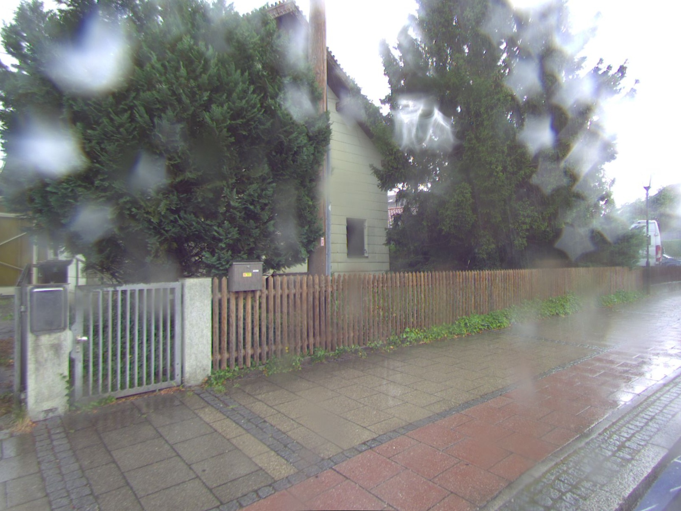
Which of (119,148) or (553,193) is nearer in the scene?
(119,148)

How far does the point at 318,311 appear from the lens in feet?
19.0

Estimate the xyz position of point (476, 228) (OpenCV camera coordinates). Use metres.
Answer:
(3.06, -0.57, 9.46)

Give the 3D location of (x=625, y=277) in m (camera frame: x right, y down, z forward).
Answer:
(8.98, 0.65, 13.13)

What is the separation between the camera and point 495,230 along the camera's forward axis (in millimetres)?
10235

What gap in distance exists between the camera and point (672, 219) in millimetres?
33824

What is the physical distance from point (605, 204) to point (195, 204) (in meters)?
12.7

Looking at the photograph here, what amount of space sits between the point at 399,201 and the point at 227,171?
28.3ft

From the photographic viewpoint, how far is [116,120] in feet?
13.0

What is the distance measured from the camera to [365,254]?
13128mm

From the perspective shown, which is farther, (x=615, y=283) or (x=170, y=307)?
(x=615, y=283)

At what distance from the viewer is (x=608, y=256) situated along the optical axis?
12.8 metres

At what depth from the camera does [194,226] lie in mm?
4615

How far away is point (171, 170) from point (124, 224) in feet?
2.34

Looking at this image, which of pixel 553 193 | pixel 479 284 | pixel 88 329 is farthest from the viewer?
pixel 553 193

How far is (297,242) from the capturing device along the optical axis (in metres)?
5.38

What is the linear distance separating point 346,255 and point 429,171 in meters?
3.40

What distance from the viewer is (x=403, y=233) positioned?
11817mm

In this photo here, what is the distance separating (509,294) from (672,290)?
1178cm

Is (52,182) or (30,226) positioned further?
(30,226)

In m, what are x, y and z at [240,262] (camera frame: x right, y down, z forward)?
(-1.10, 0.07, 4.69)

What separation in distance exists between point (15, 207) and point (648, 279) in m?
17.8

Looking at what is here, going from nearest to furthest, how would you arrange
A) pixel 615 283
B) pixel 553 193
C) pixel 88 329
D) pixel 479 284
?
pixel 88 329 < pixel 479 284 < pixel 553 193 < pixel 615 283
